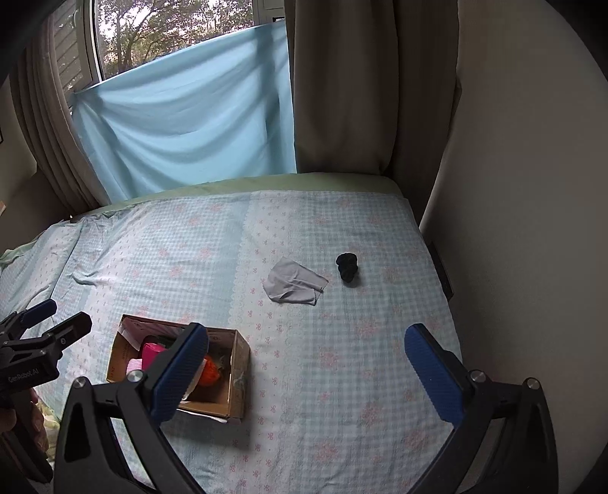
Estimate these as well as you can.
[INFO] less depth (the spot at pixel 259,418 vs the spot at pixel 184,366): the spot at pixel 184,366
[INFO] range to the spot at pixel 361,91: 58.1 centimeters
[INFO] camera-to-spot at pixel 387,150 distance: 75.2 centimeters
